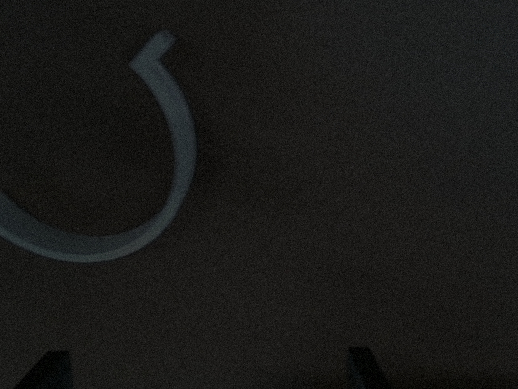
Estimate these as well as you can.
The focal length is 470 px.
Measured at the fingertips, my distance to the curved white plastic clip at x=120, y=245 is 17.4 centimeters.
